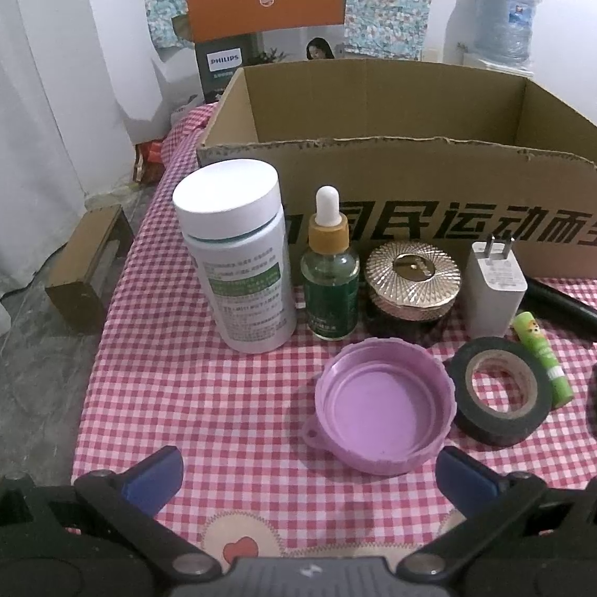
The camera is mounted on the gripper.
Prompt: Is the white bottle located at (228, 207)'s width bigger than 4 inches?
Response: no

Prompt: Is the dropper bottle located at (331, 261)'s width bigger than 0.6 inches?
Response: yes

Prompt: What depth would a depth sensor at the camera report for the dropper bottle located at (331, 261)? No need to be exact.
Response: about 8 inches

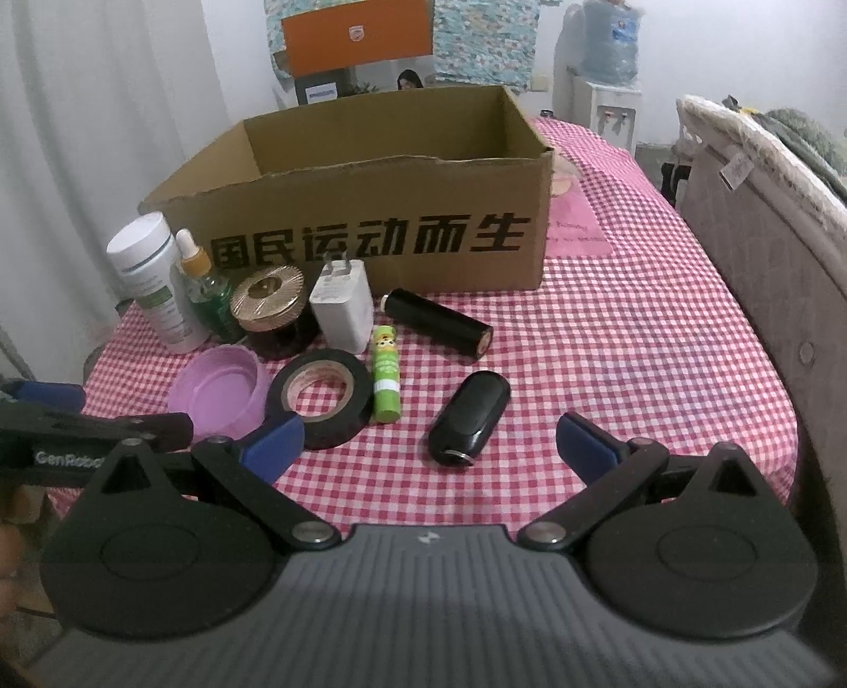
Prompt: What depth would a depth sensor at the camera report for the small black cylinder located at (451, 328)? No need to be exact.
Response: about 10 inches

